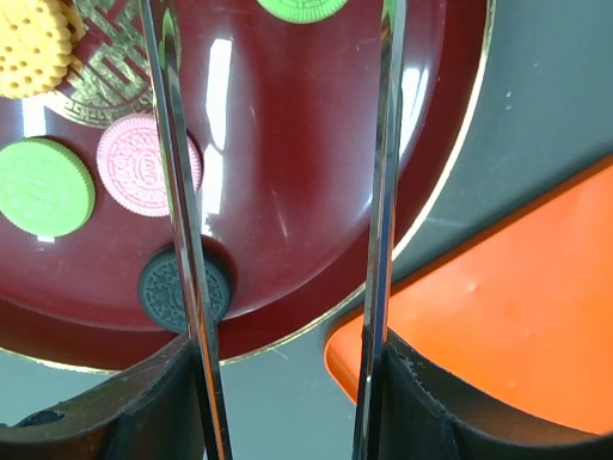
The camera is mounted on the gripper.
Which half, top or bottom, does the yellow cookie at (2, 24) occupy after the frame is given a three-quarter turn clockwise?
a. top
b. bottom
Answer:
b
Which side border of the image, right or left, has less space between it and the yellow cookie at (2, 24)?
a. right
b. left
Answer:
b
